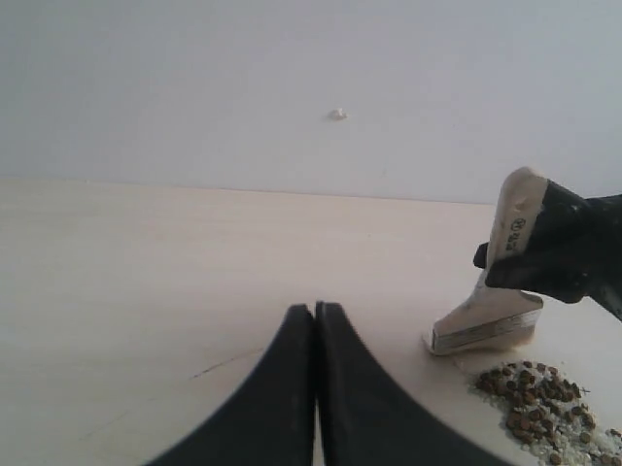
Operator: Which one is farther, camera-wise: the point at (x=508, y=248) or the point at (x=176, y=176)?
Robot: The point at (x=176, y=176)
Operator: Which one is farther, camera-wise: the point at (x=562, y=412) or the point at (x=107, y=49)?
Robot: The point at (x=107, y=49)
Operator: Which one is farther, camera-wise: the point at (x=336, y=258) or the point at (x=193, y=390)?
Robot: The point at (x=336, y=258)
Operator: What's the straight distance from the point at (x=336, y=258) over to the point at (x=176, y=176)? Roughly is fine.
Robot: 28cm
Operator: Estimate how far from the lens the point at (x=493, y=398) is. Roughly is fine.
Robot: 40cm
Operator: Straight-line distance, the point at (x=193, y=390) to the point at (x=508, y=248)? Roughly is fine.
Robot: 25cm
